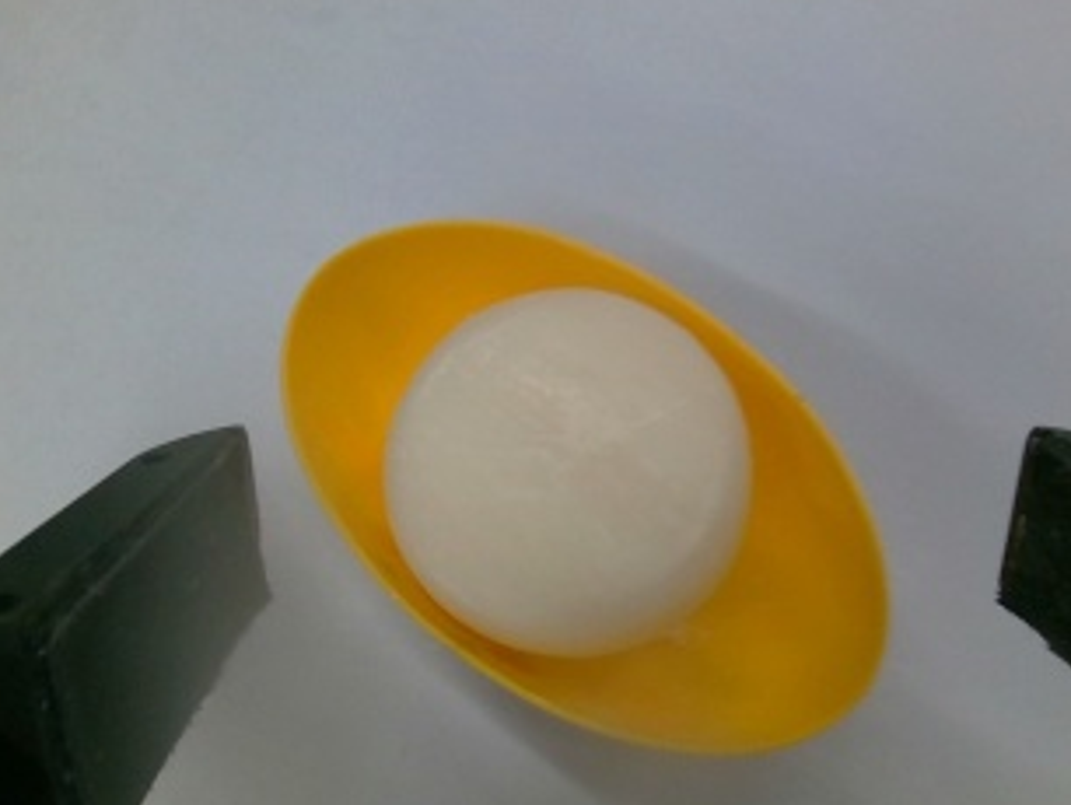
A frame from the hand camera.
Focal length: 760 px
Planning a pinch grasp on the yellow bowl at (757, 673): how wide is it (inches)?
About 3.0 inches across.

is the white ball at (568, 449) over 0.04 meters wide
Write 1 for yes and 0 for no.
1

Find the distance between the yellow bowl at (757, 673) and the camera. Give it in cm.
About 13.4 centimeters from the camera.

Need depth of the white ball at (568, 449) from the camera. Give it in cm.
12.9 centimeters or so.

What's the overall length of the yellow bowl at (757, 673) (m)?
Estimated 0.131 meters.

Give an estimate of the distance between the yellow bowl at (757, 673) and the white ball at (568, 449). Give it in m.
Looks like 0.052 meters.

